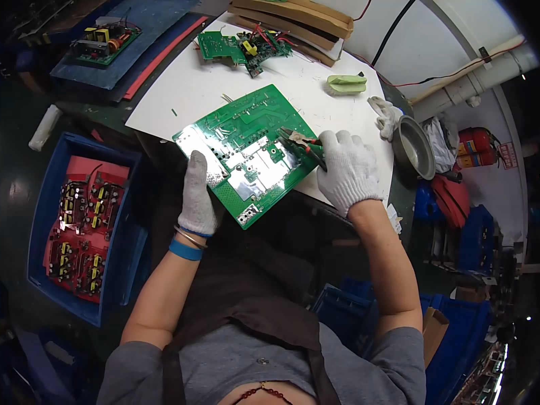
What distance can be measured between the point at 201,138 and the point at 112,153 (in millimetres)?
404

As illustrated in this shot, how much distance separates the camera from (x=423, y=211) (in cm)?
120.1

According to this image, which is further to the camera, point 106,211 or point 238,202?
point 106,211

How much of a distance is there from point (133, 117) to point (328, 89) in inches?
17.41

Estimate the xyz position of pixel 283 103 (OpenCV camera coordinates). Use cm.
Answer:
(2.5, -17.7, 34.0)

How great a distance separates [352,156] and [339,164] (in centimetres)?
2.2

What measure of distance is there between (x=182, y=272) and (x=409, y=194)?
0.590 m

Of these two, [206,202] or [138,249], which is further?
[138,249]

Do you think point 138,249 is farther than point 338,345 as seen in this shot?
Yes

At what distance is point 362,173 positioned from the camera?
10.20 inches

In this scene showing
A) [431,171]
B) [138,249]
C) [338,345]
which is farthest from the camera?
[138,249]

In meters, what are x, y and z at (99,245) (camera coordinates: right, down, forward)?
(-0.516, 0.122, 0.462)

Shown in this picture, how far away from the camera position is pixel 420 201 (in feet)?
3.905

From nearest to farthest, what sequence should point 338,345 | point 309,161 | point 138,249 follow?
point 338,345
point 309,161
point 138,249

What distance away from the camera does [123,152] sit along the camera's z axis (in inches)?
18.49

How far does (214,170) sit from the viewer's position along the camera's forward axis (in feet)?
0.911

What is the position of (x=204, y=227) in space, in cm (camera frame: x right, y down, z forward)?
(-9.5, 3.5, 28.9)

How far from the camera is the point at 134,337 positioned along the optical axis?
20.3 cm

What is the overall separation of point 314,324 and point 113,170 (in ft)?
2.162

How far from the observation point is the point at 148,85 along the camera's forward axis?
0.319 m

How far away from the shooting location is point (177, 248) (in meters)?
0.284

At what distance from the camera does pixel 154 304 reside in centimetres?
24.2

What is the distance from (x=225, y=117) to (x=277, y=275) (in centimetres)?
36.4
